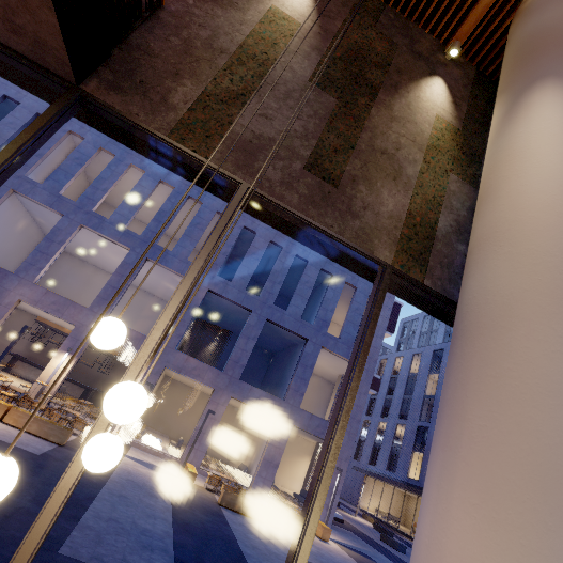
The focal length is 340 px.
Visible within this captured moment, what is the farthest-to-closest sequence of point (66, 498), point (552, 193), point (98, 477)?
1. point (98, 477)
2. point (552, 193)
3. point (66, 498)

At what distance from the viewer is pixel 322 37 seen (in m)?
5.10

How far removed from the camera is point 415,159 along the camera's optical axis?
4901 mm

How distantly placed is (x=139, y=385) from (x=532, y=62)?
5807 millimetres

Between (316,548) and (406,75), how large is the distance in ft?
50.8

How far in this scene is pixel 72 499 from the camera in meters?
7.80

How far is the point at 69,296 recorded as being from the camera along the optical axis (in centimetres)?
2579

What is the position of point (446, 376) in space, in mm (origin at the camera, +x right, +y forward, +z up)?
(1498, 3072, -859)

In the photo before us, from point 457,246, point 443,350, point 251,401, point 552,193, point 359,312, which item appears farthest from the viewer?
point 443,350

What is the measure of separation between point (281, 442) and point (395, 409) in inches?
1176

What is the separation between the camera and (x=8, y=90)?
20851 millimetres

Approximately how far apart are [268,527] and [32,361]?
20.0 m

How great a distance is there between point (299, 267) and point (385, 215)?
807 inches

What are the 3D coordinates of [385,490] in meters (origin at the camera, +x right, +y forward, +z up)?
(13.34, 43.82, -26.73)

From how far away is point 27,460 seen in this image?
8.96m

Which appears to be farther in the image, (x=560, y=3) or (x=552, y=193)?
(x=560, y=3)

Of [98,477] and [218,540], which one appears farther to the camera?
[98,477]

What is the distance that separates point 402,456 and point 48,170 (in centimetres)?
4278

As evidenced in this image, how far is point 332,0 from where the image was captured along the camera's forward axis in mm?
5459

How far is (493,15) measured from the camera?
5.74m

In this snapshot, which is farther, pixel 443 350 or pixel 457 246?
pixel 443 350

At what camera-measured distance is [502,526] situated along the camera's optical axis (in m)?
2.10

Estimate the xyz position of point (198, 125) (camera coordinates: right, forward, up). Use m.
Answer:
(-0.96, 3.95, 1.81)
